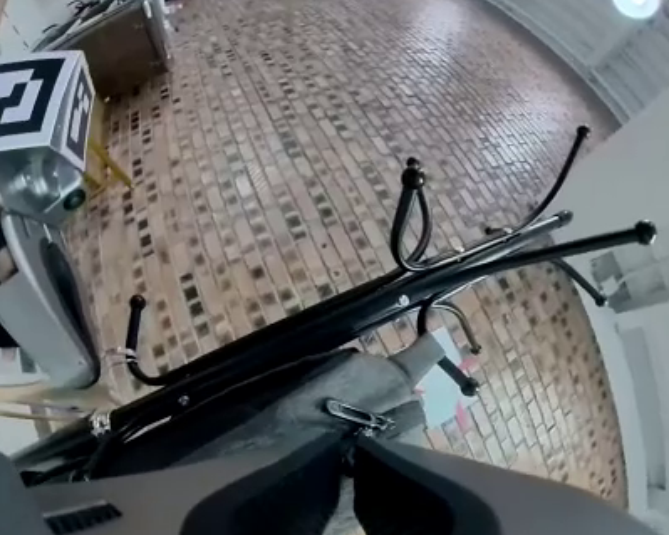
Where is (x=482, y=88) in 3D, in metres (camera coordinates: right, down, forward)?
(0.889, -1.175, 1.333)

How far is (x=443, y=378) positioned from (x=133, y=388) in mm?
1061

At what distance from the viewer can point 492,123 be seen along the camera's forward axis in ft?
3.971

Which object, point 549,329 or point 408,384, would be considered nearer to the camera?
point 408,384

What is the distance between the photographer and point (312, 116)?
1.084 meters

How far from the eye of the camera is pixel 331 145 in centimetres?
103.1

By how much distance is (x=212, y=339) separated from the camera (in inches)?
29.76

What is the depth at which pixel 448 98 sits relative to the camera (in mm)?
1236

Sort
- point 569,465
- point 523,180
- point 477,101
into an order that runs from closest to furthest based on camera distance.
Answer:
point 569,465
point 523,180
point 477,101

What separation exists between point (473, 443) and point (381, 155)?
46.27 inches

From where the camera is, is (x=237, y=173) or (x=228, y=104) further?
(x=228, y=104)

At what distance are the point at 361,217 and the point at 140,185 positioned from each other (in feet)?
3.005

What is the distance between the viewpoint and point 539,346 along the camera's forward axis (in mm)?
814

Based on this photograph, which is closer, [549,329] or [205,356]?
[205,356]

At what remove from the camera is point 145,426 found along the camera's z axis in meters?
0.193

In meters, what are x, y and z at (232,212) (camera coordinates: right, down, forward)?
(-0.369, -0.206, 0.904)

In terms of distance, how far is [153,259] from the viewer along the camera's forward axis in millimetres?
830

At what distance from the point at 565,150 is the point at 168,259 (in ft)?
7.381

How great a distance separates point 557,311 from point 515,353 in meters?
0.333

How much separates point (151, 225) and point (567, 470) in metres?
2.033

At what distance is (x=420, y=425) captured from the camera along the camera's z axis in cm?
14.5

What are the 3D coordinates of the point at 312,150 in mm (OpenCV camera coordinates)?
(-91, -478, 1016)

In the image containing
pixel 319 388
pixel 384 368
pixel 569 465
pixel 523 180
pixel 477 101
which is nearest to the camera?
pixel 319 388
